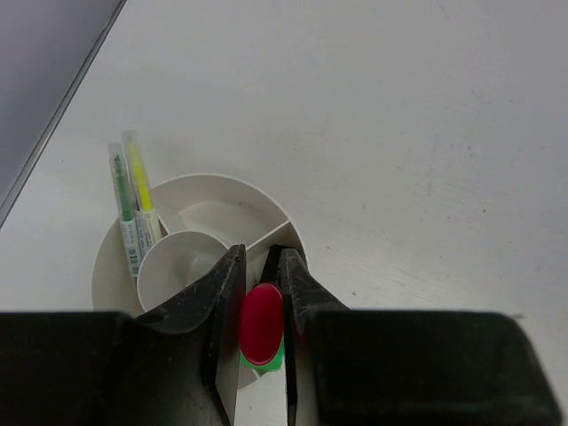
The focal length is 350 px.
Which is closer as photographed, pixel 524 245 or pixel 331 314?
pixel 331 314

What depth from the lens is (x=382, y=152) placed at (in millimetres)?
340

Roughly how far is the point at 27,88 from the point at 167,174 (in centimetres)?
17.8

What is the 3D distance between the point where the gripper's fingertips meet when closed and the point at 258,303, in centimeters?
4.9

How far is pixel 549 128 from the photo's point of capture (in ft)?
1.108

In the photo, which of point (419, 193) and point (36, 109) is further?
point (36, 109)

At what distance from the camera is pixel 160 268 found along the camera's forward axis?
0.231 m

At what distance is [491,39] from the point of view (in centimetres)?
35.7

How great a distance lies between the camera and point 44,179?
0.348m

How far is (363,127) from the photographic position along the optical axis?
0.345 meters

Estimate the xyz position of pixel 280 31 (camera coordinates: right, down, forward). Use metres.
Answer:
(0.003, -0.197, 0.369)

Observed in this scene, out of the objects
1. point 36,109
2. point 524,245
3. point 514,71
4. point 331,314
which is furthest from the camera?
point 36,109

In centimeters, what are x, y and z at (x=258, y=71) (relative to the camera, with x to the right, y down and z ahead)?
(-1.9, -15.1, 36.1)

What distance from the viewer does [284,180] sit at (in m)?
0.338

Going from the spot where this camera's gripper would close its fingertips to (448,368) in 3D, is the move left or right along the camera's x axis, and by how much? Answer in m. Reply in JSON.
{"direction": "right", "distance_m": 0.021}

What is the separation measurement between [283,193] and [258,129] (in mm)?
71

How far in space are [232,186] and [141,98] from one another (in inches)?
7.13

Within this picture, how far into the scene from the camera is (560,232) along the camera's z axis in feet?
1.046

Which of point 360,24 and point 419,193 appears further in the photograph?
point 360,24

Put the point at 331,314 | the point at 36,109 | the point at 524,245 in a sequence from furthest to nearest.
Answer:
1. the point at 36,109
2. the point at 524,245
3. the point at 331,314

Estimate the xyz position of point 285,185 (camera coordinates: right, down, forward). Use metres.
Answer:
(0.008, -0.029, 0.337)

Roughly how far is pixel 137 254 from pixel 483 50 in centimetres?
38.6

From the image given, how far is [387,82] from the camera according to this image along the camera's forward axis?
353 mm

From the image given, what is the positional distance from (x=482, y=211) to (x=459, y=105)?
0.109 metres

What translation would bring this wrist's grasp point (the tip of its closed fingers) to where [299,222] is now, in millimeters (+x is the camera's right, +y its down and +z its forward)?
(26, -11, 180)

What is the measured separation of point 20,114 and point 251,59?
0.249m

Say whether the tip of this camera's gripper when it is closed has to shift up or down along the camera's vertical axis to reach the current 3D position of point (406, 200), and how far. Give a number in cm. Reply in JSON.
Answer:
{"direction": "up", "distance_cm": 3.2}
